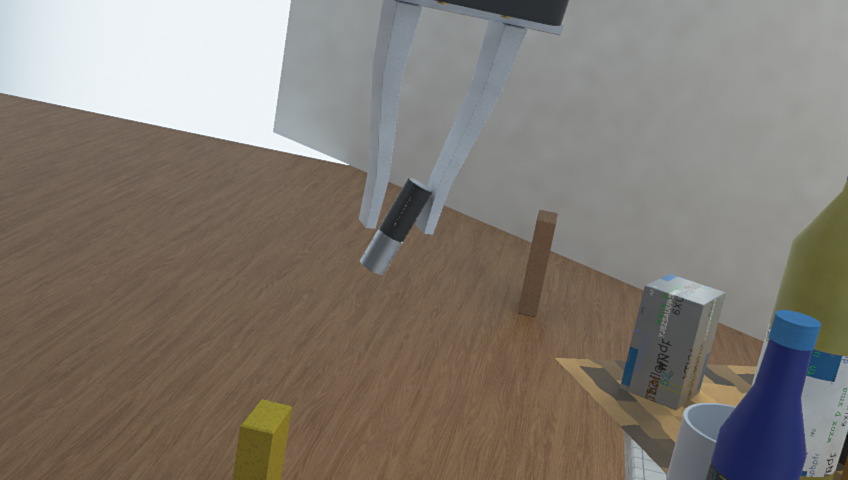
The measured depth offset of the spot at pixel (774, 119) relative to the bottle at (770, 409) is 3.19 m.
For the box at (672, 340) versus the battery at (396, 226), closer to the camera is the battery.
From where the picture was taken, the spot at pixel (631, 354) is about 1.16 m away.
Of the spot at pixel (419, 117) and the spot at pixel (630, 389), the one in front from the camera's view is the spot at pixel (630, 389).
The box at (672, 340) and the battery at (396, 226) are 0.66 m apart.
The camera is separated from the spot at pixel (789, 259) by 0.94 m.
